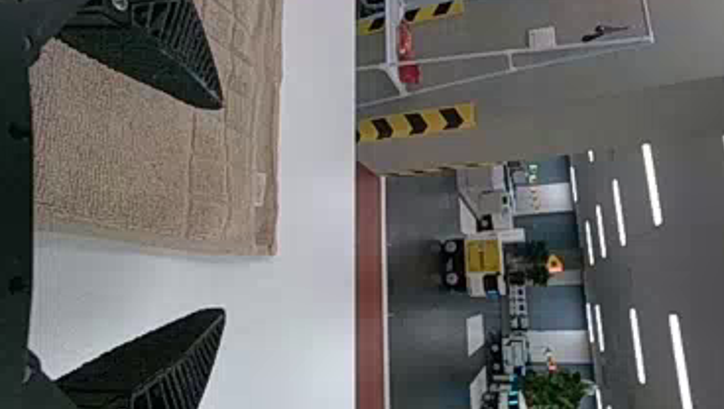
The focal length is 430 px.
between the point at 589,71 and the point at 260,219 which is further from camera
point at 589,71
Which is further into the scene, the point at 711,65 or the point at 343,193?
point at 711,65
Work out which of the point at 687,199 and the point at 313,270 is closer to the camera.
point at 313,270
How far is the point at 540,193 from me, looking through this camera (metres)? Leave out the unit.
13.85
